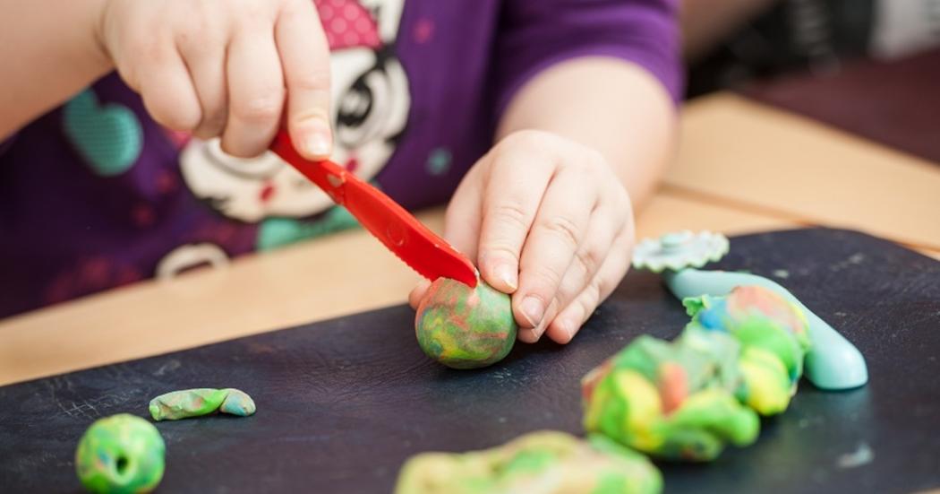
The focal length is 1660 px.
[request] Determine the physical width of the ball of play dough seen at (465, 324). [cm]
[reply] It measures about 3.4 cm.
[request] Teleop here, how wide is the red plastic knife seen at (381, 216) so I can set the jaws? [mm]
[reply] Roughly 13 mm.
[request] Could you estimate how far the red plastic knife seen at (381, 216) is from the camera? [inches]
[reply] Around 22.5 in.
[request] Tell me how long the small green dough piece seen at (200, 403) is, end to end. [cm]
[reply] Looks like 3.4 cm.
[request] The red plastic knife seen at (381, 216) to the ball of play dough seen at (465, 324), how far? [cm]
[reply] Around 5.1 cm, point to point.
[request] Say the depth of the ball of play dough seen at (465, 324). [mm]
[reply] Somewhere near 550 mm.
